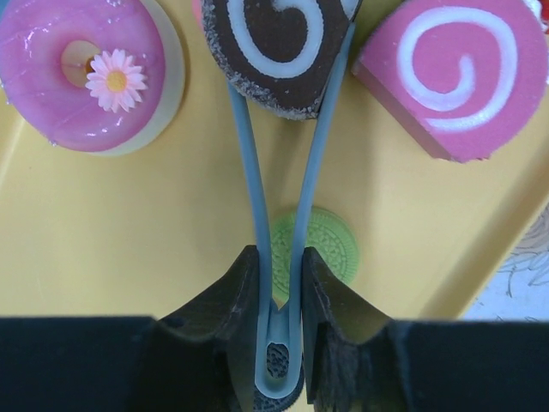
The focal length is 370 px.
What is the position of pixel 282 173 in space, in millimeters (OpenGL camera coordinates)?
(4, 14, -163)

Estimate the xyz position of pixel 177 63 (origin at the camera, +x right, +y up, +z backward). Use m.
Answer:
(-0.038, 0.056, -0.146)

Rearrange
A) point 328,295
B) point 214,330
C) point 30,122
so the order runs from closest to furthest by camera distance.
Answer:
point 214,330 < point 328,295 < point 30,122

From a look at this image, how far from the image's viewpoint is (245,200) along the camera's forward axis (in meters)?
0.17

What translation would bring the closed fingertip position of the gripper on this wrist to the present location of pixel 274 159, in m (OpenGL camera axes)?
(-0.003, 0.040, -0.013)

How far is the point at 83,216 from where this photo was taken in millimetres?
179

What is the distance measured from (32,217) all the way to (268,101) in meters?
0.14

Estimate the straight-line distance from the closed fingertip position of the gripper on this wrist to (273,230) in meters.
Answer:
0.02

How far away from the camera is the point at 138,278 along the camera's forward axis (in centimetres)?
18.1

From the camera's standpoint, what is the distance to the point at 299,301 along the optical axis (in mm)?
141

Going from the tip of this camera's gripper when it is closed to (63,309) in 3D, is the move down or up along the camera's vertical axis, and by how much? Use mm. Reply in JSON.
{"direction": "down", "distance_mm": 33}

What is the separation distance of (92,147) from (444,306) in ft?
0.53

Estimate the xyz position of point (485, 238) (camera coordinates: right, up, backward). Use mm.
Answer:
(91, -14, -157)

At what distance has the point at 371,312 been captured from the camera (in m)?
0.08

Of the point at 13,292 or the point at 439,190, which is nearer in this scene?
the point at 439,190

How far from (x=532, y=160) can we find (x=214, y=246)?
14.2 cm

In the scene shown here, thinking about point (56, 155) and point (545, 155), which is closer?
point (545, 155)

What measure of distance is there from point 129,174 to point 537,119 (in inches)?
6.95

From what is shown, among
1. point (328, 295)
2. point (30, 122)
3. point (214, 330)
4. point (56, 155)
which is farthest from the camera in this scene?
point (56, 155)

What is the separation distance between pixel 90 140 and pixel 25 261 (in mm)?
90

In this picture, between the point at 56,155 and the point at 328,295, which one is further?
the point at 56,155

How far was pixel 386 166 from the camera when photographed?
157 mm

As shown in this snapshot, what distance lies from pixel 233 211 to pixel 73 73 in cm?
8.3

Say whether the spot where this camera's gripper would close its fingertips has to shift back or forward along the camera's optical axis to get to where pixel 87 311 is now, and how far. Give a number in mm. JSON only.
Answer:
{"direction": "forward", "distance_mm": 39}

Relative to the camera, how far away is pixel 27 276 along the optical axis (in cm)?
18.8

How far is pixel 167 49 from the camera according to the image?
0.14 metres

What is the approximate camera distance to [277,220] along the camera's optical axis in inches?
6.58
